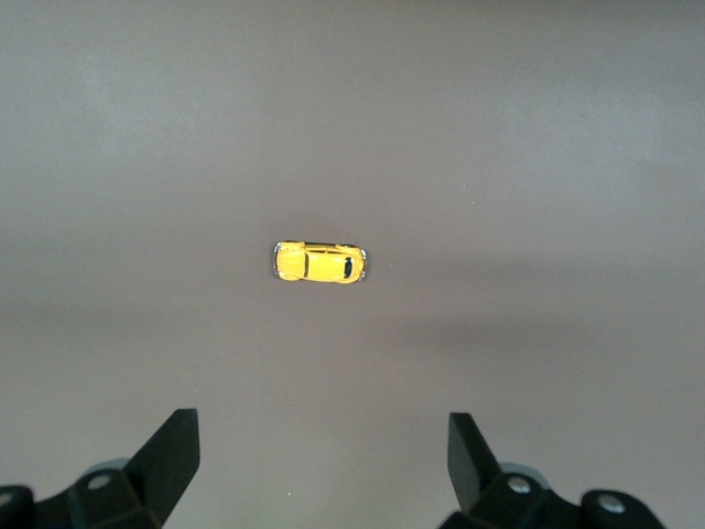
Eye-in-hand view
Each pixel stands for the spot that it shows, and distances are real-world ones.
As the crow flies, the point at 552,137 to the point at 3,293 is 27.6 in.
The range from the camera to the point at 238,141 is 19.6 in.
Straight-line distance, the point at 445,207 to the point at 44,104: 18.8 in.
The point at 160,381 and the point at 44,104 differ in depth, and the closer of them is the point at 44,104.
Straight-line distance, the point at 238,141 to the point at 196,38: 4.7 in.
